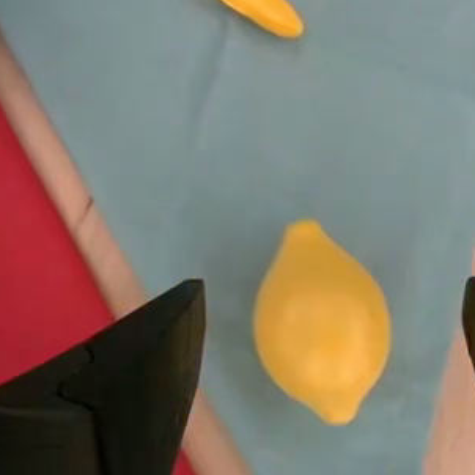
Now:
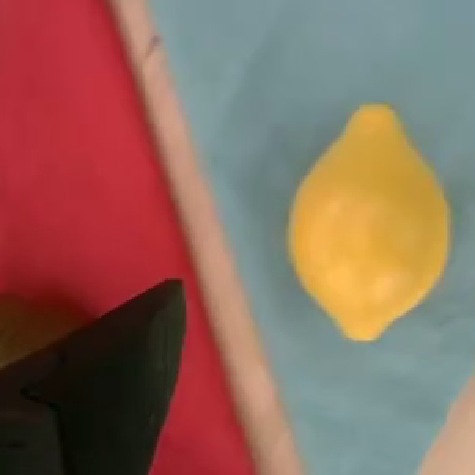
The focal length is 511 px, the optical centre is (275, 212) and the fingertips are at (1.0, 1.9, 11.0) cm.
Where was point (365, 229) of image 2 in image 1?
[323, 318]
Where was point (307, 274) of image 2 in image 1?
[282, 374]
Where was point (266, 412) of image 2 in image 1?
out of view
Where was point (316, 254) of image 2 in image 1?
[287, 352]
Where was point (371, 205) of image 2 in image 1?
[323, 296]
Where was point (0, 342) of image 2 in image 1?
out of view
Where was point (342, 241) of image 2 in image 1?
[307, 334]
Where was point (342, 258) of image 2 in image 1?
[311, 349]
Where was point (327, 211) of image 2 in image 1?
[287, 311]
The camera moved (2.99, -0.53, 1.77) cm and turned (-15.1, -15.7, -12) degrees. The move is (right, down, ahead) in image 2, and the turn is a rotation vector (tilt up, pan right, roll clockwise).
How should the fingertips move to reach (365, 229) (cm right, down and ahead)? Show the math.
In image 1: (323, 318)
Lens distortion: small
Corrected for the turn = (323, 318) rotated by (15.1, 15.7, 12) degrees = (458, 207)
Parallax in x = 458 − 365 = 93 px
Pixels from centre = 458 − 275 = 183 px
Depth = (focal length × move right − pixels from centre × move ahead) / parallax = (511 × 2.99 − 183 × 1.77) / 93 = (1527.89 − 323.91) / 93 = 1203.98 / 93 = 12.9 cm
Right of the camera = (x − centre x) × depth / focal length = (365 − 275) × 12.9 / 511 = 2.3 cm
Down from the camera = (y − centre y) × depth / focal length = (229 − 212) × 12.9 / 511 = 0.4 cm
From the fingertips = (right, down, depth) − fingertips = (2.3, 0.4, 12.9) − (1.0, 1.9, 11.0) = (1.3, -1.5, 1.9) cm
Between the fingers? no
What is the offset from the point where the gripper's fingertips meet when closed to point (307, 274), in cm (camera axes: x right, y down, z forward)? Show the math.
In image 1: (282, 374)
Lens distortion: small
Corrected for the turn = (282, 374) rotated by (15.1, 15.7, 12) degrees = (402, 250)
Parallax in x = 402 − 307 = 95 px
Pixels from centre = 402 − 275 = 127 px
Depth = (focal length × move right − pixels from centre × move ahead) / parallax = (511 × 2.99 − 127 × 1.77) / 95 = (1527.89 − 224.79) / 95 = 1303.1 / 95 = 13.7 cm
Right of the camera = (x − centre x) × depth / focal length = (307 − 275) × 13.7 / 511 = 0.9 cm
Down from the camera = (y − centre y) × depth / focal length = (274 − 212) × 13.7 / 511 = 1.7 cm
From the fingertips = (right, down, depth) − fingertips = (0.9, 1.7, 13.7) − (1.0, 1.9, 11.0) = (-0.1, -0.2, 2.7) cm
Between the fingers? no
